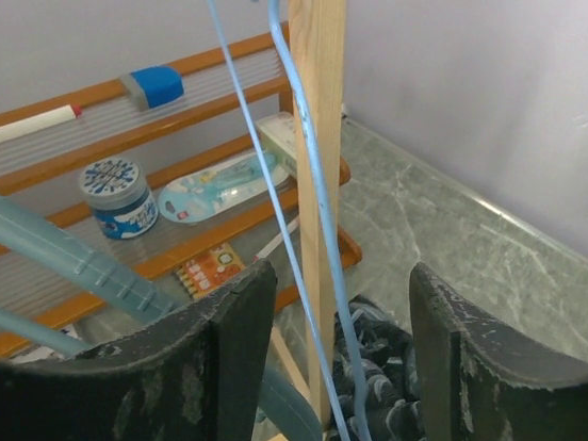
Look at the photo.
To head to the blue block near 152,84, should the blue-lidded jar move down or up in the image? up
Does the blue block near 152,84 have a width above 0.032m? yes
Which way must the blue block near 152,84 move to be centred horizontally in the photo, right or left? right
